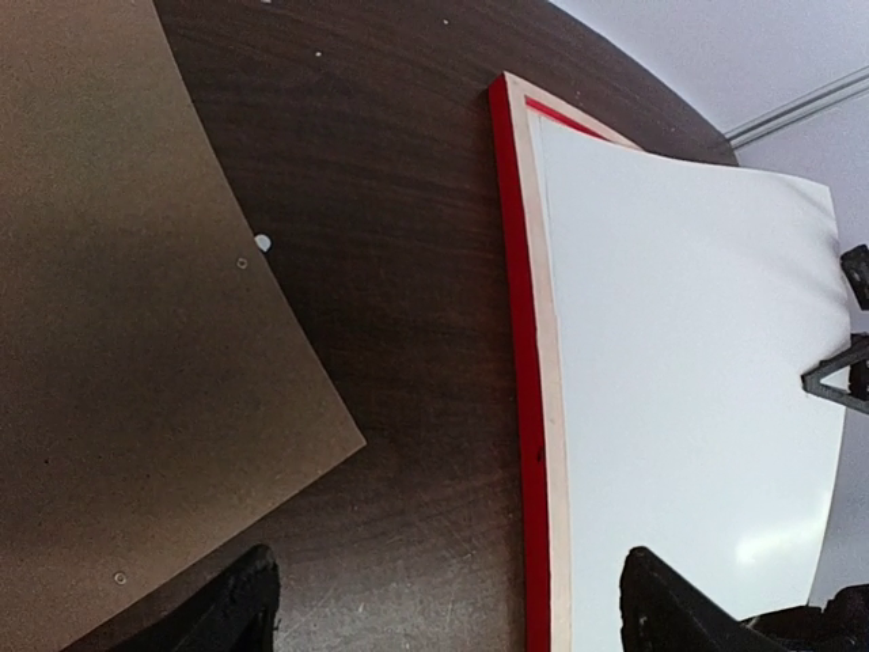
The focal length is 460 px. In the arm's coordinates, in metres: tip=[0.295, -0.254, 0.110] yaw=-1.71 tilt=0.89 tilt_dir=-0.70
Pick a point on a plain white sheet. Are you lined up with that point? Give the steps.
Plain white sheet: at (701, 295)
Going straight down, the gripper lands at: (317, 526)
Gap right in the picture ~ 0.255 m
Gap up in the picture ~ 0.145 m
Picture right, in the arm's axes = (cos(yaw), sin(yaw)) = (cos(-1.71), sin(-1.71)) = (-0.139, -0.990)
Picture up, in the arm's axes = (-sin(yaw), cos(yaw)) = (0.990, -0.139)
Move = gap right * picture right + gap up * picture up = 0.255 * (-0.139, -0.990) + 0.145 * (0.990, -0.139) = (0.108, -0.273) m
Goal = tip + move = (0.295, -0.254) + (0.108, -0.273) = (0.403, -0.527) m
Length of the move = sqrt(0.108**2 + (-0.273)**2) = 0.294 m
Lined up (within 0.02 m)? 0.294 >= 0.02, so no
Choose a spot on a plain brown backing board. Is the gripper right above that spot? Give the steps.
Plain brown backing board: at (170, 404)
Going straight down, the gripper lands at: (317, 526)
Gap right in the picture ~ -0.063 m
Gap up in the picture ~ 0.043 m
Picture right, in the arm's axes = (cos(yaw), sin(yaw)) = (cos(-1.71), sin(-1.71)) = (-0.139, -0.990)
Picture up, in the arm's axes = (-sin(yaw), cos(yaw)) = (0.990, -0.139)
Move = gap right * picture right + gap up * picture up = -0.063 * (-0.139, -0.990) + 0.043 * (0.990, -0.139) = (0.051, 0.056) m
Goal = tip + move = (0.295, -0.254) + (0.051, 0.056) = (0.346, -0.198) m
Length of the move = sqrt(0.051**2 + 0.056**2) = 0.076 m
Lined up (within 0.02 m)? 0.076 >= 0.02, so no
